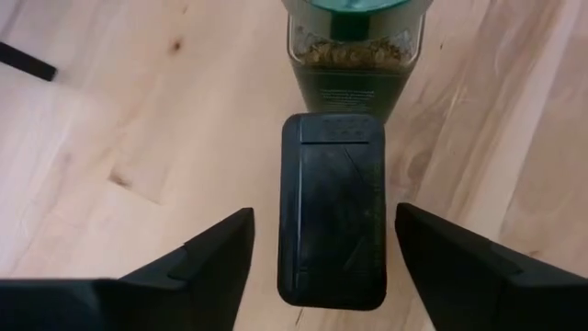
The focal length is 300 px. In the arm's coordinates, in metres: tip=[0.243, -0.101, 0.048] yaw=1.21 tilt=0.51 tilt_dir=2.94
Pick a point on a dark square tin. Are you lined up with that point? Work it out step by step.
Dark square tin: pixel (332, 207)
Spot straight below the gripper: (323, 220)
Error right in the image ≈ 0.003 m
Error up in the image ≈ 0.004 m
Image right, in the arm's axes = (cos(yaw), sin(yaw)) = (cos(1.21), sin(1.21)) = (0.353, 0.936)
Image up, in the arm's axes = (-sin(yaw), cos(yaw)) = (-0.936, 0.353)
Move = error right × image right + error up × image up = 0.003 × (0.353, 0.936) + 0.004 × (-0.936, 0.353) = (-0.003, 0.004) m
New position = tip + move = (0.243, -0.101) + (-0.003, 0.004) = (0.240, -0.097) m
Distance to move = √((-0.003)² + 0.004²) = 0.005 m
Lined up (within 0.02 m)? 0.005 < 0.02, so yes
